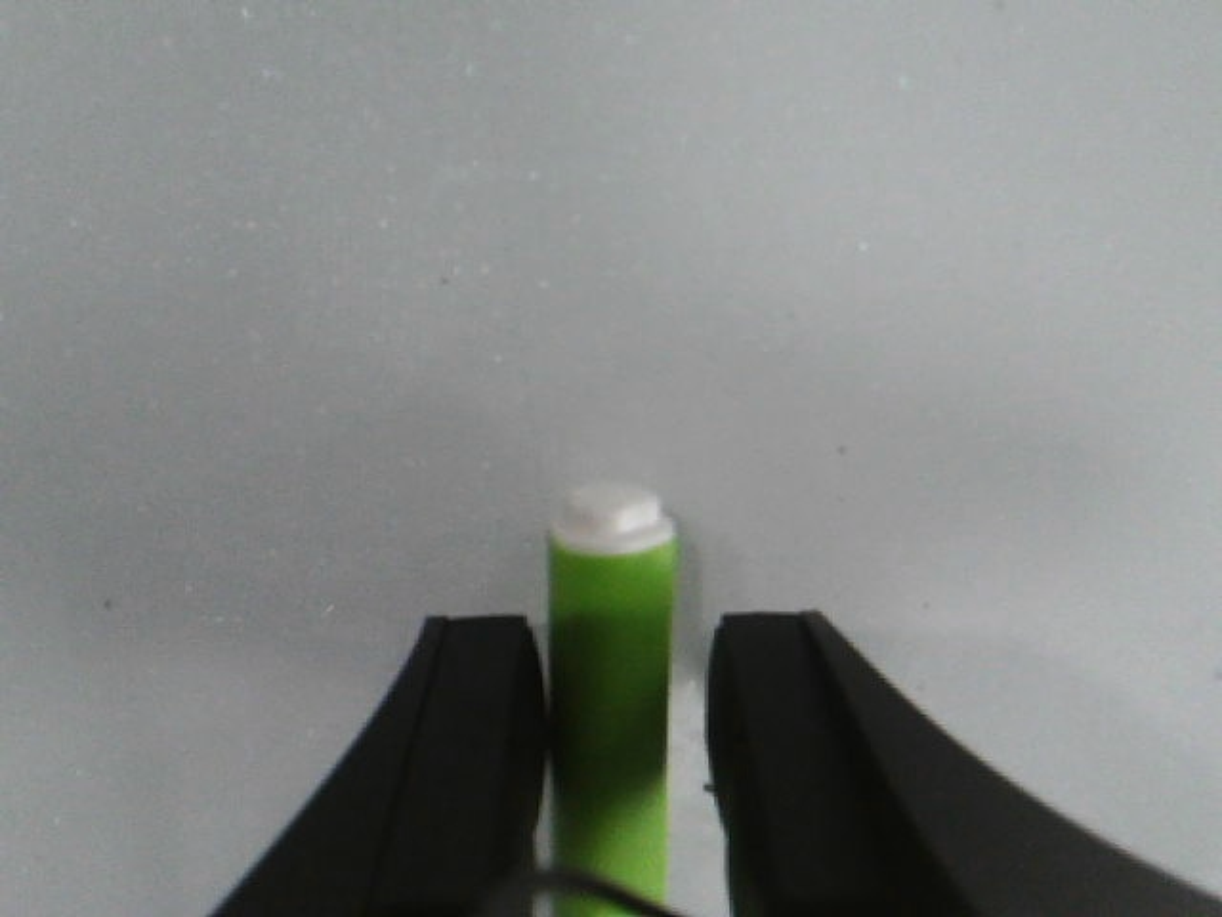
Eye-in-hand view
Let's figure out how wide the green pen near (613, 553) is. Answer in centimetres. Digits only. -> 1.4
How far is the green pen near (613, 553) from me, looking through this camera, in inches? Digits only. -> 4.4
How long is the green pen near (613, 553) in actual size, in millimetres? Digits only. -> 51
